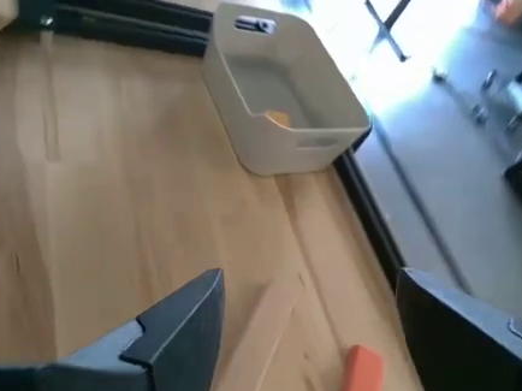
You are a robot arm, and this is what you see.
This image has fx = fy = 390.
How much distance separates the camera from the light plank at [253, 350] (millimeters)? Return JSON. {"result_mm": 311}
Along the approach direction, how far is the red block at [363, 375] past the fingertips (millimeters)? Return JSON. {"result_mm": 174}
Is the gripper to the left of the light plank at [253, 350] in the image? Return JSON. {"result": false}
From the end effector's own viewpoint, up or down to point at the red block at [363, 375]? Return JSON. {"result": "down"}
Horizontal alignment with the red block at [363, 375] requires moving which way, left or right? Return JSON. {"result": "right"}
